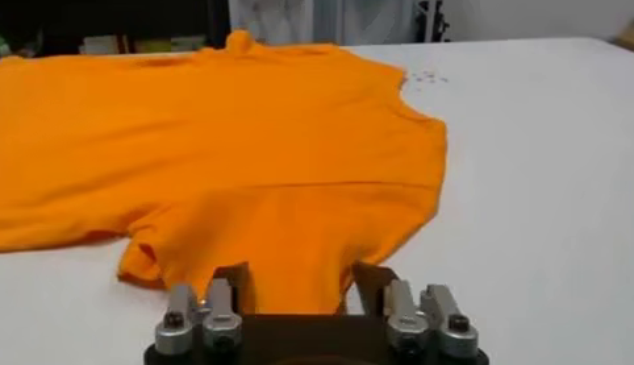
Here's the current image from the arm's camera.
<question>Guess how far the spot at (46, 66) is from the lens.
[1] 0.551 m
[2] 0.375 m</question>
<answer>[1] 0.551 m</answer>
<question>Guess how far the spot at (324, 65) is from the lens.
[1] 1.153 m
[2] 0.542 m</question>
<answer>[2] 0.542 m</answer>
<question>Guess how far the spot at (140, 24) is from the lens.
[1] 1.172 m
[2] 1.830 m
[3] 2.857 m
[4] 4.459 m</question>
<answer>[2] 1.830 m</answer>
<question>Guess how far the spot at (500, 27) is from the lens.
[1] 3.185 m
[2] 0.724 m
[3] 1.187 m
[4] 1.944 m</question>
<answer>[4] 1.944 m</answer>
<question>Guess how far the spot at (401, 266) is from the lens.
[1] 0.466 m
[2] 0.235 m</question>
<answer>[2] 0.235 m</answer>
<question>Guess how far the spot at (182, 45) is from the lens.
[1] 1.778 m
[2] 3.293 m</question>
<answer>[1] 1.778 m</answer>
